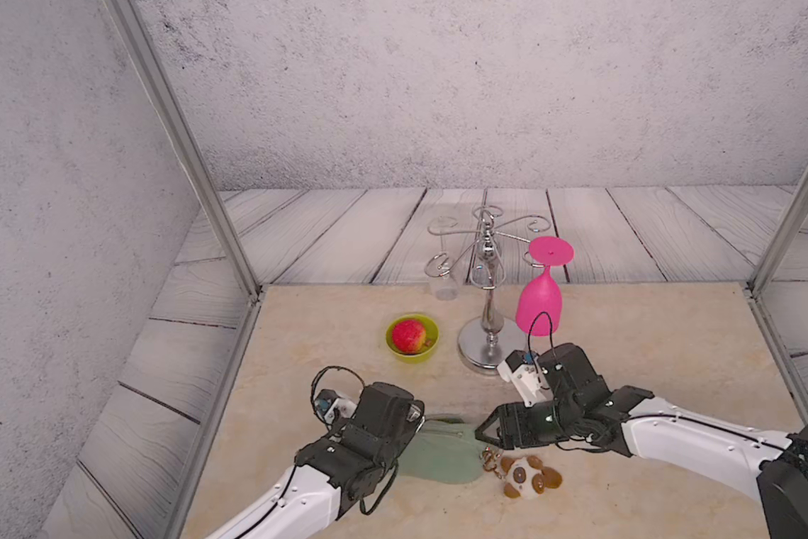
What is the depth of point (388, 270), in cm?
124.4
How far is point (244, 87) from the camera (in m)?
0.93
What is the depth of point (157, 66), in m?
0.88
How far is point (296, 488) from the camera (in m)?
0.55
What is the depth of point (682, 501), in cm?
90.8
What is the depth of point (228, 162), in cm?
103.1
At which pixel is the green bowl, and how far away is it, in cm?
(431, 331), 109.9 cm
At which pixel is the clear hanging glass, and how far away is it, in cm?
(445, 281), 106.3 cm
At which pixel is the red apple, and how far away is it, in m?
(407, 335), 1.068 m
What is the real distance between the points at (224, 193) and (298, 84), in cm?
29.7
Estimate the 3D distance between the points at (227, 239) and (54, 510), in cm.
61.6
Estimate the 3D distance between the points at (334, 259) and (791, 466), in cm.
99.5
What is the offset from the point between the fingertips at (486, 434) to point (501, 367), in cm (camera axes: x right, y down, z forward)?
2.3, -10.8, -2.2
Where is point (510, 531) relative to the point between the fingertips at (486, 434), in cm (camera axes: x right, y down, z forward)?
4.0, 16.3, 1.9
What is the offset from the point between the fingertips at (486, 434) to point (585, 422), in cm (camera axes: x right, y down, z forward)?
12.3, -5.1, -17.5
